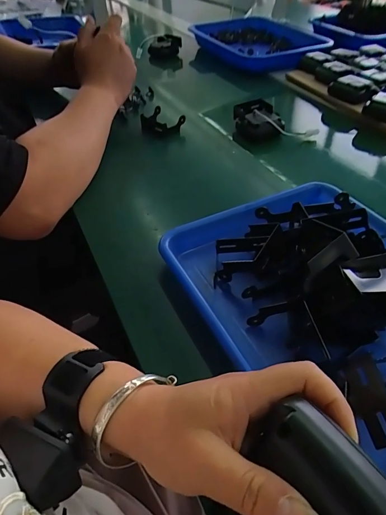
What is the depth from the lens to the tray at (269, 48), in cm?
89.9
